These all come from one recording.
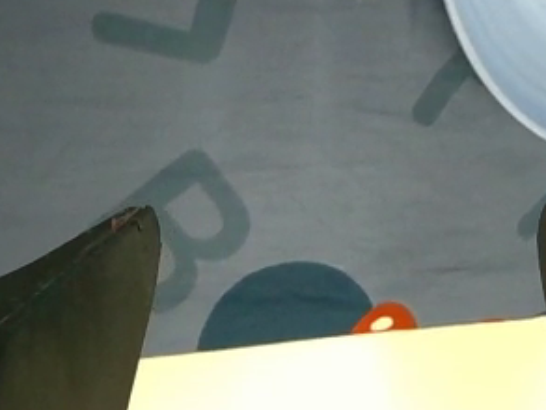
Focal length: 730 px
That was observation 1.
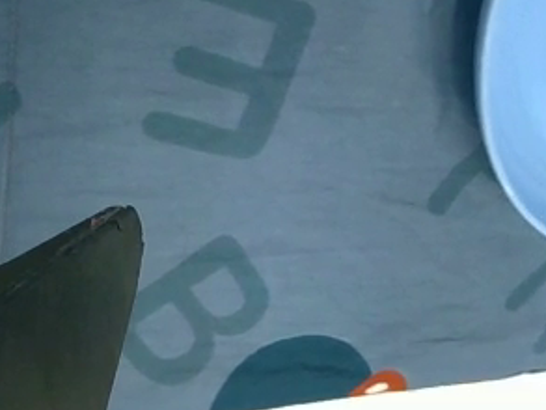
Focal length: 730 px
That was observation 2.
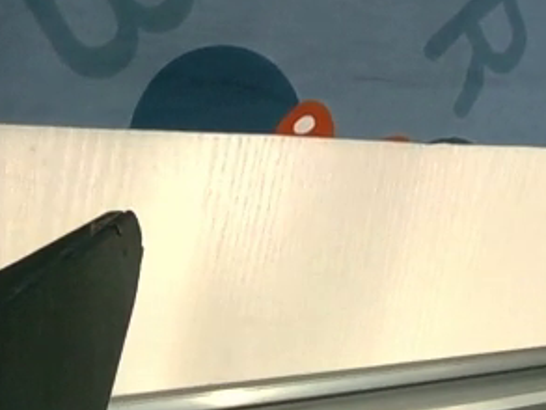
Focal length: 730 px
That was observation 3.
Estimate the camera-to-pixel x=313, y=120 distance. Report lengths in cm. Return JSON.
{"result_cm": 31.2}
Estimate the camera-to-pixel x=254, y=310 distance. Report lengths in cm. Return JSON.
{"result_cm": 33.6}
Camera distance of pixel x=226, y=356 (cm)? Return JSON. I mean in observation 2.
{"result_cm": 29.1}
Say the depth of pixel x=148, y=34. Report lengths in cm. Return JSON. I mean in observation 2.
{"result_cm": 22.2}
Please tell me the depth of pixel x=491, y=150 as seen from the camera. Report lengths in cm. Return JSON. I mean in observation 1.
{"result_cm": 27.8}
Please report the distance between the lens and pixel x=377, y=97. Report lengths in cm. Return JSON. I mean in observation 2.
{"result_cm": 25.4}
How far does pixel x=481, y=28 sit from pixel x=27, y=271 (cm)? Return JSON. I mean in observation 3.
{"result_cm": 27.5}
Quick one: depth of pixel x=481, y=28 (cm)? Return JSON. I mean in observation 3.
{"result_cm": 33.3}
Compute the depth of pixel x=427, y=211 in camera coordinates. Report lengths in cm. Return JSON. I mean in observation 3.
{"result_cm": 35.9}
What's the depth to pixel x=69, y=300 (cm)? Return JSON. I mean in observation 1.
{"result_cm": 10.8}
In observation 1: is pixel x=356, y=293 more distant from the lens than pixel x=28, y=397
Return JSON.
{"result": true}
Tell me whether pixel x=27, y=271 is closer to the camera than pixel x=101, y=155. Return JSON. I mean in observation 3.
{"result": true}
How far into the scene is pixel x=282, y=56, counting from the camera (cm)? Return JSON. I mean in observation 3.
{"result_cm": 29.6}
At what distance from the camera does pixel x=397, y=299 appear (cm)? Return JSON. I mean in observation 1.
{"result_cm": 29.6}
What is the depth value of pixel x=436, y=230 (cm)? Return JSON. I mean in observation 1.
{"result_cm": 28.7}
